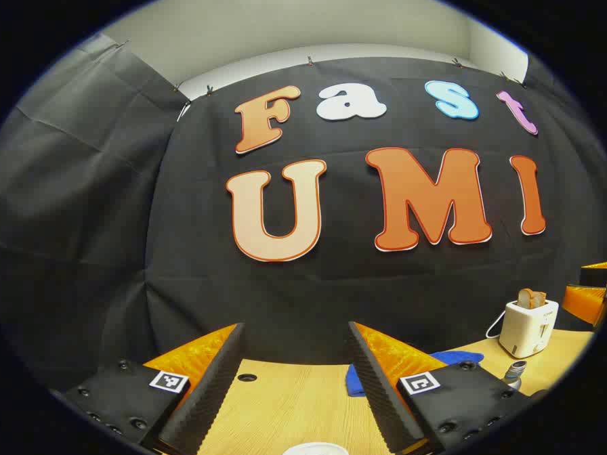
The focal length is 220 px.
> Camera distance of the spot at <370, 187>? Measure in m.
About 0.551 m.
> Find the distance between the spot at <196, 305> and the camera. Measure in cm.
Approximately 59.0 cm.
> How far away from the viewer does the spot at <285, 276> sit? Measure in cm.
Close to 57.1 cm.
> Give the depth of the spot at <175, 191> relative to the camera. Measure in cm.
Roughly 67.1 cm.
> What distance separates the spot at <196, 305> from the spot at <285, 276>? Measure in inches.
Around 12.6 in, point to point.
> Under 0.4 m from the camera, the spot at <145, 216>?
No
